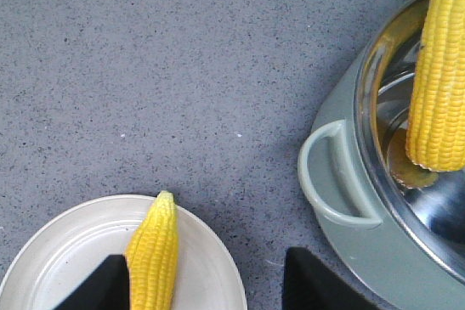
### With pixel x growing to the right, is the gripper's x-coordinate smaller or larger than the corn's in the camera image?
smaller

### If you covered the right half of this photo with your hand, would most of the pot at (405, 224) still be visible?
no

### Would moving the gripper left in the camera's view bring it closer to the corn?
no

